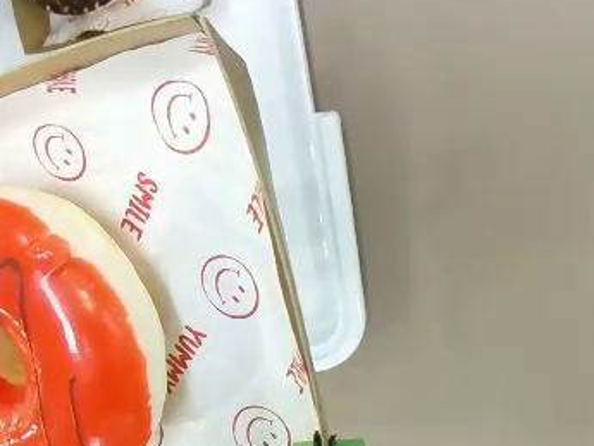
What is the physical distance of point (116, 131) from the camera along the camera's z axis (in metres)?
0.147

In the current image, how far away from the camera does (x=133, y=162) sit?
14.9cm

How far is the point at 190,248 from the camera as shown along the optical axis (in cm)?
15.1

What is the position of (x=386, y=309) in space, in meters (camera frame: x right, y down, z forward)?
(0.064, 0.060, 0.437)

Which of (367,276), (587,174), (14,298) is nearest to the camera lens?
(14,298)

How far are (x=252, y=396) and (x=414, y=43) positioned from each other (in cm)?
27.8

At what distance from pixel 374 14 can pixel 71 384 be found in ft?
1.011

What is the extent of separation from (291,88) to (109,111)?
0.256m

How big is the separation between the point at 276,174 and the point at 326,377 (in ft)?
0.534

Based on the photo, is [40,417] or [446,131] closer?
[40,417]

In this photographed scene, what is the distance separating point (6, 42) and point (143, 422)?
381 millimetres

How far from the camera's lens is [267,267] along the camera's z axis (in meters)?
0.148

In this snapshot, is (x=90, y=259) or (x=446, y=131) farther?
(x=446, y=131)

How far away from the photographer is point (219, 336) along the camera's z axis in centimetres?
15.7

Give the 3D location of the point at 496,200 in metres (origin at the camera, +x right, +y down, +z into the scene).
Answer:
(0.131, -0.017, 0.396)

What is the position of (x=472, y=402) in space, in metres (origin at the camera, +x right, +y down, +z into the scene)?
(0.134, 0.133, 0.447)

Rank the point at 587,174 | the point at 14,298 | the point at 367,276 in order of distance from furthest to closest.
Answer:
the point at 367,276
the point at 587,174
the point at 14,298

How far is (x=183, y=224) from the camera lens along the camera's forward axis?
0.492 ft

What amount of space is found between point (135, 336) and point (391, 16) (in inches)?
11.60

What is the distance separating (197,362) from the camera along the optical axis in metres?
0.162

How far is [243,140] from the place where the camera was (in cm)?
13.7

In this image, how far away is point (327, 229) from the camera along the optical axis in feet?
1.318
